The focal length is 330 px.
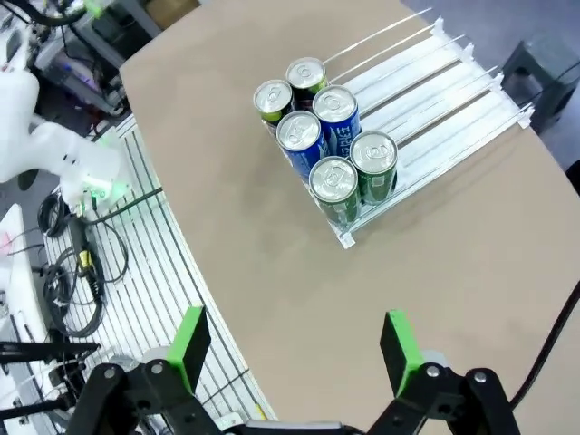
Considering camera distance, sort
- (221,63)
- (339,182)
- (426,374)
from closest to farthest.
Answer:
(426,374)
(339,182)
(221,63)

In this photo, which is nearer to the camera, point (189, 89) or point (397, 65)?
point (397, 65)

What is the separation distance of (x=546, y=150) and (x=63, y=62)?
6.784 ft

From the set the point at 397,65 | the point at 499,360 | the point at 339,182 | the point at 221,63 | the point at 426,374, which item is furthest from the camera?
the point at 221,63

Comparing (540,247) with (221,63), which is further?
(221,63)

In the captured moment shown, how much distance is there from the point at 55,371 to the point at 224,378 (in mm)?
521

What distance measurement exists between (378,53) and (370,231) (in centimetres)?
32.4

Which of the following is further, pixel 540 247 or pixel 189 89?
pixel 189 89

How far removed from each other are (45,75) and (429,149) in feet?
6.078

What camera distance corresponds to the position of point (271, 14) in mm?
590

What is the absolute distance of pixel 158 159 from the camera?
58.5 centimetres

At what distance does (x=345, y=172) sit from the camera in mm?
338

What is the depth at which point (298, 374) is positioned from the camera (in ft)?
1.467

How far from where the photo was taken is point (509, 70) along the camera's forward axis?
105.0cm

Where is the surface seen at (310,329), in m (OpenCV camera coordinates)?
(0.031, 0.147, 0.456)

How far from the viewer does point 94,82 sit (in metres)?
1.763

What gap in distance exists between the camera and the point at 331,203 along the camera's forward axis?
34.0 centimetres

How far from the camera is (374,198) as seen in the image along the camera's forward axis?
0.410m

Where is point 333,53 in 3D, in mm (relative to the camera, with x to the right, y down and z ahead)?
(81, -316, 533)

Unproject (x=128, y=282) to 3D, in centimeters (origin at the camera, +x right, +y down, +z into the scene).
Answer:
(-38.3, 13.1, 70.8)

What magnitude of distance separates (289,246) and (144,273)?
403mm

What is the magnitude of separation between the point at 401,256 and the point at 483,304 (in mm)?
142

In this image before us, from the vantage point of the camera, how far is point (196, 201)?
0.544 m
